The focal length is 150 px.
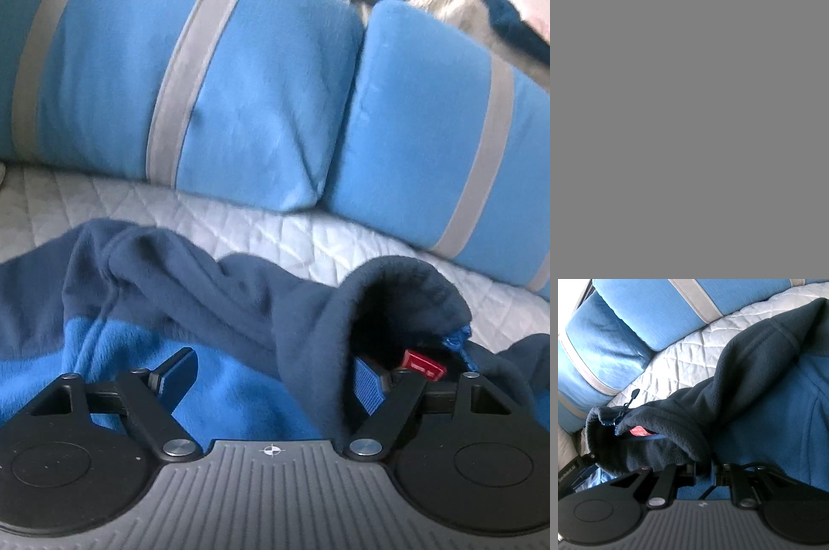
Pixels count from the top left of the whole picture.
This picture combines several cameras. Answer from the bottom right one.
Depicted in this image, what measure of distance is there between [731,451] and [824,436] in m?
0.100

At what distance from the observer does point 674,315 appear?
0.278 meters

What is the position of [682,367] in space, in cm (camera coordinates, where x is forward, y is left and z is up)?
(30.1, 2.3, 9.4)

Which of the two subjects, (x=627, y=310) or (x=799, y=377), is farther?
(x=627, y=310)

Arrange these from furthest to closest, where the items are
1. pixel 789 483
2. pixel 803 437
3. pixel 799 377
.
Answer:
1. pixel 799 377
2. pixel 803 437
3. pixel 789 483

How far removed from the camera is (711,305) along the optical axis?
0.254 meters

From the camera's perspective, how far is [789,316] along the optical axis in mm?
122

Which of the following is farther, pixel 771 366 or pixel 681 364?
pixel 681 364

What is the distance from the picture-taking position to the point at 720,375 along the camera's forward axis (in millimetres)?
148

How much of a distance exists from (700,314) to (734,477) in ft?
1.024

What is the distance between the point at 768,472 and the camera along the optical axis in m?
0.075

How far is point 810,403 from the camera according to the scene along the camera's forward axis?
119 millimetres

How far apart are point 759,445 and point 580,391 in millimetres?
538

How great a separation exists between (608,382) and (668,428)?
389 mm

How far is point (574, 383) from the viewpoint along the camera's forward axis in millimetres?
397

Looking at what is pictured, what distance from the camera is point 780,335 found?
128 mm

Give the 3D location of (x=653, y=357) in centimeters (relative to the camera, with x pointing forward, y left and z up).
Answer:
(39.4, 11.0, 15.5)
